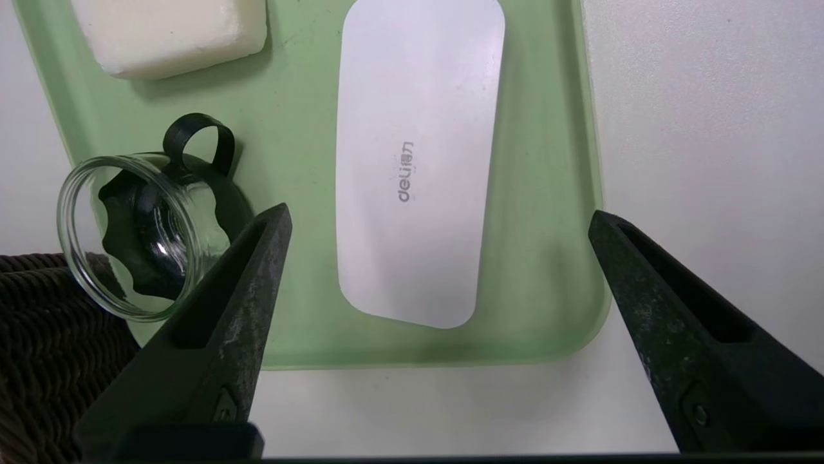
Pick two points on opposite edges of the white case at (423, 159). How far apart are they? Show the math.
Physical span ≈ 6.0 cm
Edges: (336, 150), (489, 166)
Span in the image = sqrt((489 - 336)^2 + (166 - 150)^2) = 154 px
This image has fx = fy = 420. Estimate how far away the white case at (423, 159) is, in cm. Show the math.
Depth = focal length * physical span / span in the image = 420 * 6.0 / 154 = 16.4 cm
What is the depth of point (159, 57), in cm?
18.3
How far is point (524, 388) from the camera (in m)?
0.198
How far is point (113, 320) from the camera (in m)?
0.241
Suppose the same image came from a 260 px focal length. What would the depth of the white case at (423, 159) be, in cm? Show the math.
Depth = focal length * physical span / span in the image = 260 * 6.0 / 154 = 10.1 cm
